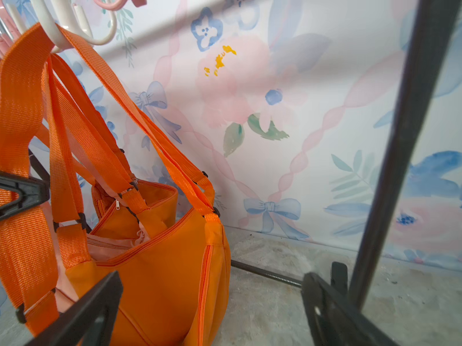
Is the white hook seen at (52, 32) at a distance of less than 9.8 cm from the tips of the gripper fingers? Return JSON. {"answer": false}
